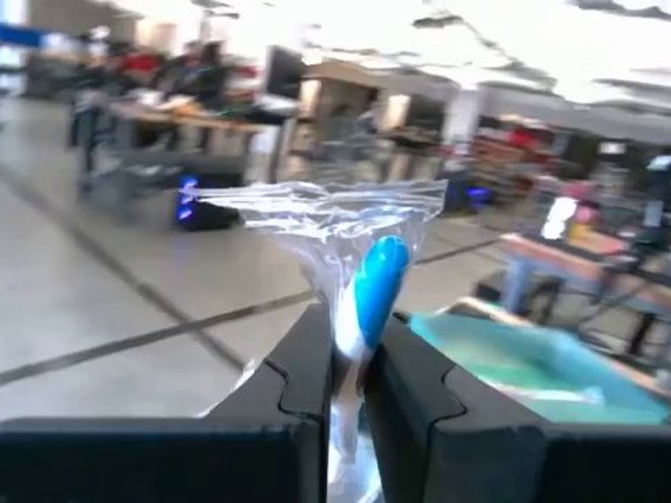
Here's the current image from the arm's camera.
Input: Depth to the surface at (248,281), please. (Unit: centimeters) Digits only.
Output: 294.3
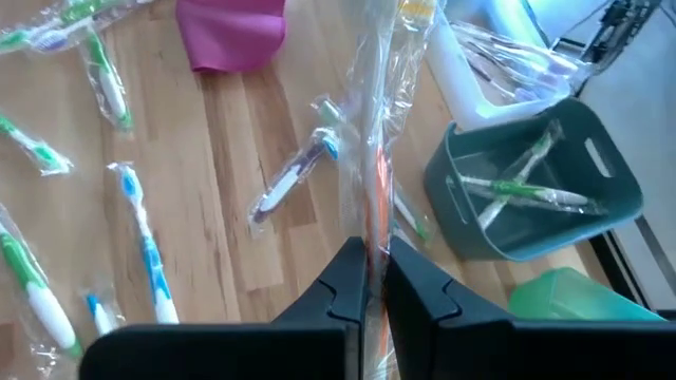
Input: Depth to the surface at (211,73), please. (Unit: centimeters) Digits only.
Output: 37.7
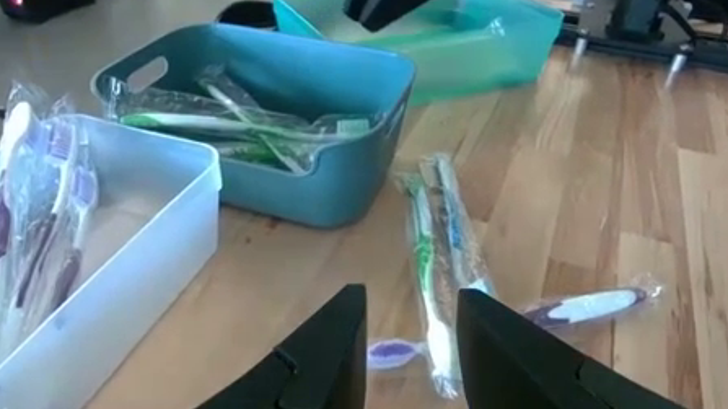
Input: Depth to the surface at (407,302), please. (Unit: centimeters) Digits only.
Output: 31.2
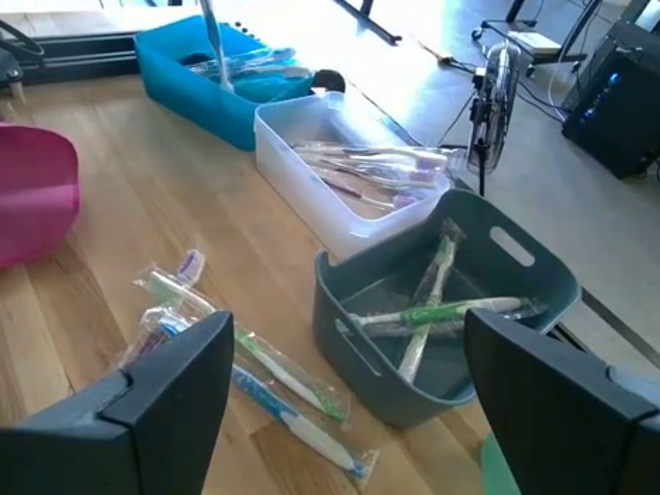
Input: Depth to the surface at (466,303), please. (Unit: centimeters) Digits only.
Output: 39.4
